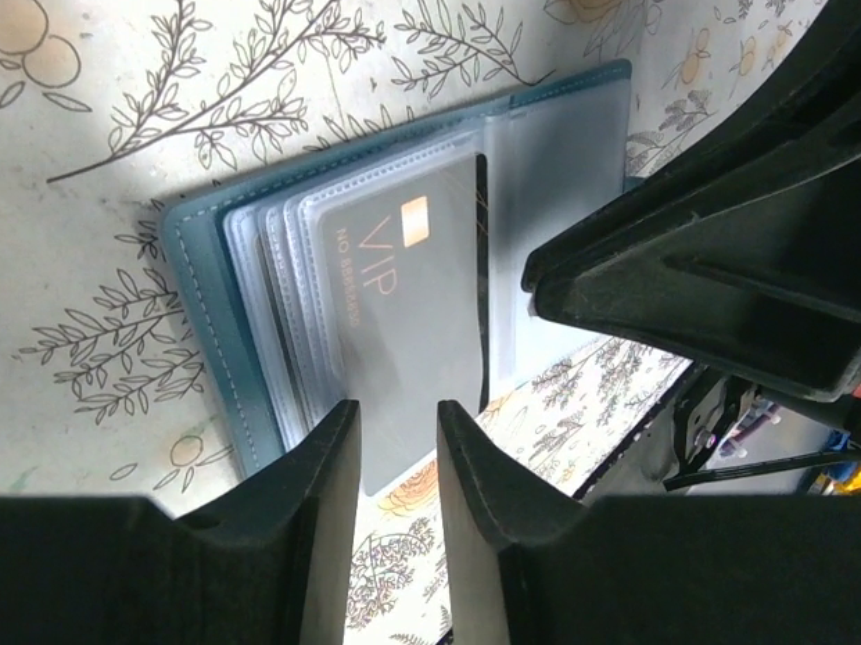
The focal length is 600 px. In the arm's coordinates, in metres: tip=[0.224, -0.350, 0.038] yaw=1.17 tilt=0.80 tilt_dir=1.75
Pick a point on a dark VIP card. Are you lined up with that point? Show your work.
Dark VIP card: at (404, 236)
Spot straight below the gripper: (357, 376)
Gap right in the image ≈ 0.016 m
Gap up in the image ≈ 0.036 m
Image right, in the arm's axes = (cos(yaw), sin(yaw)) = (cos(1.17), sin(1.17)) = (0.390, 0.921)
Image up, in the arm's axes = (-sin(yaw), cos(yaw)) = (-0.921, 0.390)
Move = gap right × image right + gap up × image up = 0.016 × (0.390, 0.921) + 0.036 × (-0.921, 0.390) = (-0.027, 0.029) m
Goal = tip + move = (0.224, -0.350) + (-0.027, 0.029) = (0.197, -0.321) m
Distance to move = √((-0.027)² + 0.029²) = 0.040 m
Lined up (within 0.02 m)? 0.040 ≥ 0.02, so no
